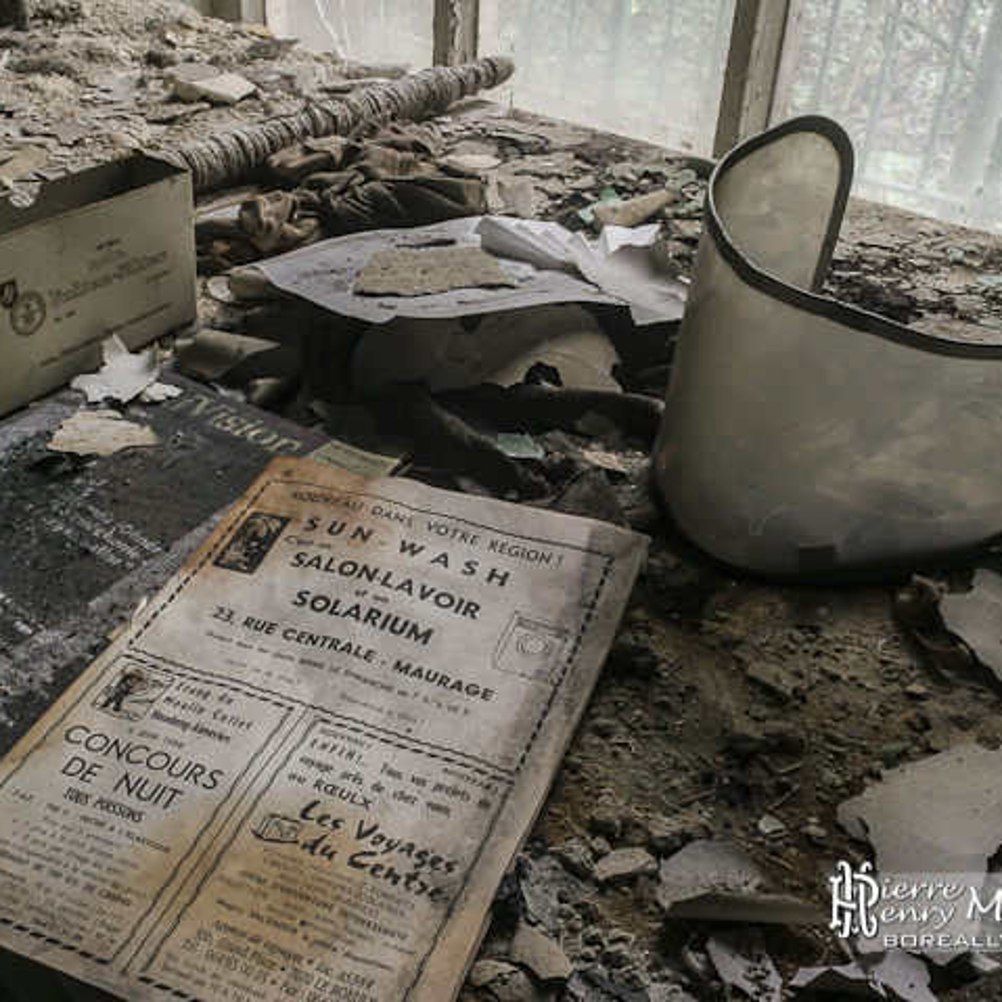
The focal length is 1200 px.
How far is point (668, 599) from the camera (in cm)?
58.6
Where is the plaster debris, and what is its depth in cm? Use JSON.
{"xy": [986, 800], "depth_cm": 48.0}
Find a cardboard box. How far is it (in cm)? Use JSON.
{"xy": [53, 281], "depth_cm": 69.8}
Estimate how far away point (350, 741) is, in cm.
49.9
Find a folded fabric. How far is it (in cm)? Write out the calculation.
Position in the image: (350, 191)
Edges: (203, 233), (473, 172)
Apparent size = √((473 − 203)² + (233 − 172)²) = 277 px
Physical size ≈ 21.9 cm
Distance from the camera = focal length × physical size / apparent size = 1200 × 21.9 / 277 = 94.9 cm
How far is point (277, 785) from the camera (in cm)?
48.3
